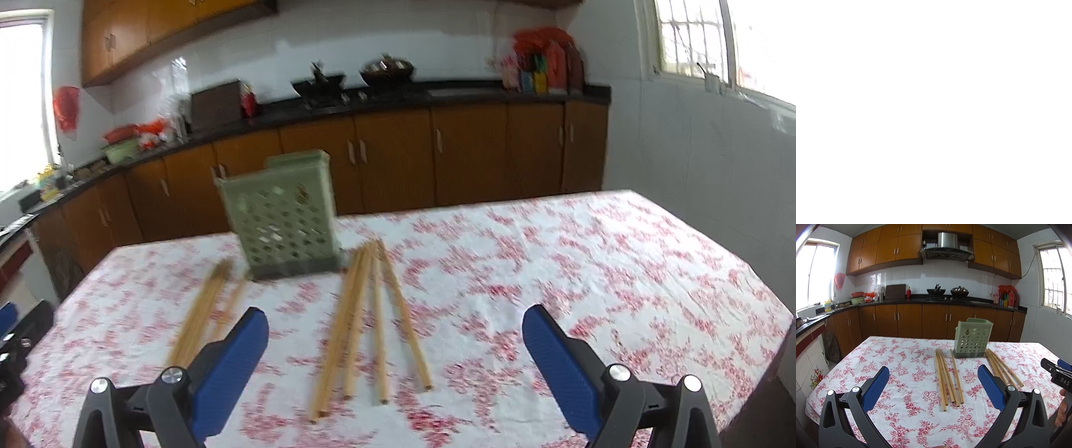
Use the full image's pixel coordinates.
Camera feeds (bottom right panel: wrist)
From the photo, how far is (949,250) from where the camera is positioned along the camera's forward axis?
1.221m

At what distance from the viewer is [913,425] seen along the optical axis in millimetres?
149

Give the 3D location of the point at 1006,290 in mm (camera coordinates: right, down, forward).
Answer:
(1428, -878, 1582)

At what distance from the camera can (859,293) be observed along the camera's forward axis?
159.1cm

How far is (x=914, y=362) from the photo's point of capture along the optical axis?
13.82 inches

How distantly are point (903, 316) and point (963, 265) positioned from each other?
4.884 feet

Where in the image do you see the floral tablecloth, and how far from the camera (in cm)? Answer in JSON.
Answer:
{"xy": [899, 362], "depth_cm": 35.0}

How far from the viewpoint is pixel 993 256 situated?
1.259 metres

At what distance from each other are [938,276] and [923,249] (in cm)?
63.9

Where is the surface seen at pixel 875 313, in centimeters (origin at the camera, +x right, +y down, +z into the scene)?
(-91.1, -35.8, 146.6)

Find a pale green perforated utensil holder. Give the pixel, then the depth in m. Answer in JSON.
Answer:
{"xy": [972, 338], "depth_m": 0.360}

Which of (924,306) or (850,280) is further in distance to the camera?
(850,280)

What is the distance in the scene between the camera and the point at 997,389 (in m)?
0.067

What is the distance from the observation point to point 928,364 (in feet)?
1.132

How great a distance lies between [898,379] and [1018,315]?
2066 mm

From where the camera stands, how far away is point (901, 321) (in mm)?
1519

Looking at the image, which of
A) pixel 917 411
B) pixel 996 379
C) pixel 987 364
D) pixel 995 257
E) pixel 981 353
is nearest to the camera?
pixel 996 379

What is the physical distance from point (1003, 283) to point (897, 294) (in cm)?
224.3

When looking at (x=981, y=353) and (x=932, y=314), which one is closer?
(x=981, y=353)
